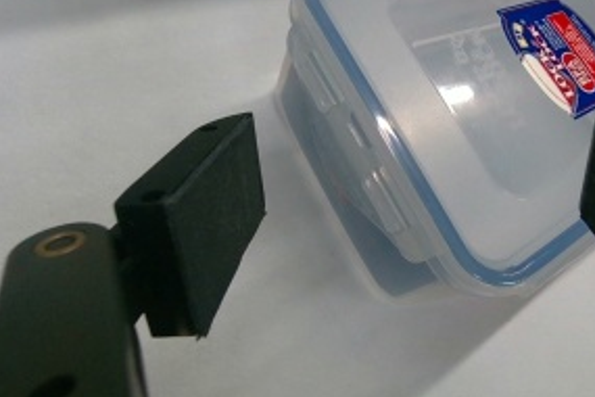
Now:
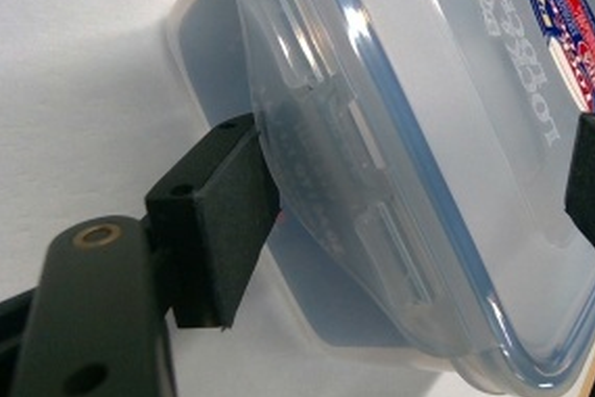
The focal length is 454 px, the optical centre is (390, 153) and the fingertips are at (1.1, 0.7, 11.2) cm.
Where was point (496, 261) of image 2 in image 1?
[454, 202]
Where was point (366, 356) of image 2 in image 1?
[419, 303]
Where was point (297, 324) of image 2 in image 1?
[368, 282]
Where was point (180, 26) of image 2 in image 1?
[281, 91]
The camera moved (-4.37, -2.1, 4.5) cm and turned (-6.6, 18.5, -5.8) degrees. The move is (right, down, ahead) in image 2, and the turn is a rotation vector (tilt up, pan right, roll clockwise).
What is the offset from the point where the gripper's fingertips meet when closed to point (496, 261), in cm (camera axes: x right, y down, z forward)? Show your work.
Match in image 1: (454, 202)
Lens distortion: small
Corrected for the turn = (454, 202) rotated by (6.6, -18.5, 5.8) degrees = (304, 148)
Parallax in x = 304 - 496 = -192 px
Pixels from centre = 304 - 390 = -86 px
Depth = (focal length * move right - pixels from centre * move ahead) / parallax = (454 * (-4.37) - (-86) * 4.5) / (-192) = (-1983.98 - (-387)) / (-192) = -1596.98 / (-192) = 8.3 cm
Right of the camera = (x - centre x) * depth / focal length = (496 - 390) * 8.3 / 454 = 1.9 cm
Down from the camera = (y - centre y) * depth / focal length = (261 - 153) * 8.3 / 454 = 2.0 cm
From the fingertips = (right, down, depth) - fingertips = (1.9, 2.0, 8.3) - (1.1, 0.7, 11.2) = (0.8, 1.3, -2.9) cm
Is that point where the fingertips would close? maybe
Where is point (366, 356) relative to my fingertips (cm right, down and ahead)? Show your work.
Match in image 1: (419, 303)
Lens distortion: small
Corrected for the turn = (419, 303) rotated by (6.6, -18.5, 5.8) degrees = (258, 246)
Parallax in y = 246 - 356 = -110 px
Pixels from centre = 246 - 153 = 93 px
Depth = (focal length * move down - pixels from centre * move ahead) / parallax = (454 * (-2.1) - 93 * 4.5) / (-110) = (-953.4 - 418.5) / (-110) = -1371.9 / (-110) = 12.5 cm
Right of the camera = (x - centre x) * depth / focal length = (366 - 390) * 12.5 / 454 = -0.7 cm
Down from the camera = (y - centre y) * depth / focal length = (356 - 153) * 12.5 / 454 = 5.6 cm
From the fingertips = (right, down, depth) - fingertips = (-0.7, 5.6, 12.5) - (1.1, 0.7, 11.2) = (-1.8, 4.9, 1.3) cm
Is that point where the fingertips would close? no
